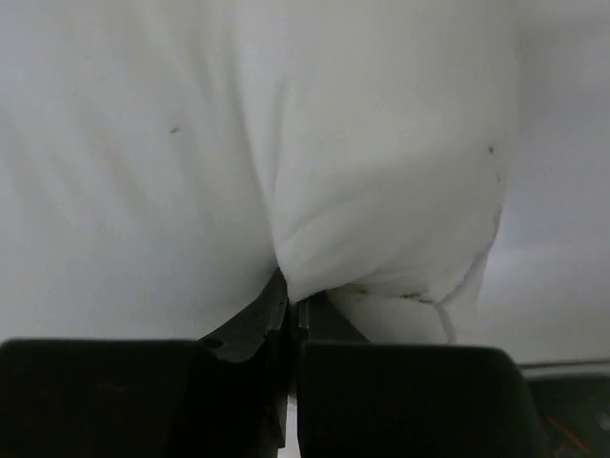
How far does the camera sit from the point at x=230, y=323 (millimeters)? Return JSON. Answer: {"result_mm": 86}
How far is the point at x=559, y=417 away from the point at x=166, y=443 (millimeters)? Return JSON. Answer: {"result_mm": 407}
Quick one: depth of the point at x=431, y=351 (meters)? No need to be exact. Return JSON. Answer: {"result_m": 0.03}
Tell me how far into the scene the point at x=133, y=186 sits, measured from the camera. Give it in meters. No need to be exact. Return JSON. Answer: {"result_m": 0.19}
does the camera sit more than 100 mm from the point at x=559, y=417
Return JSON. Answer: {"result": true}
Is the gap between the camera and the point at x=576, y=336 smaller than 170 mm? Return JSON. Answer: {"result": false}
